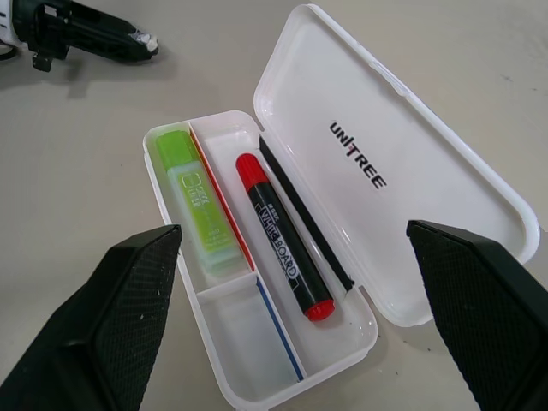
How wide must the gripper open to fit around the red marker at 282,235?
approximately 17 mm
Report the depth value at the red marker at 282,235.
approximately 203 mm
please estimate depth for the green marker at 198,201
approximately 215 mm
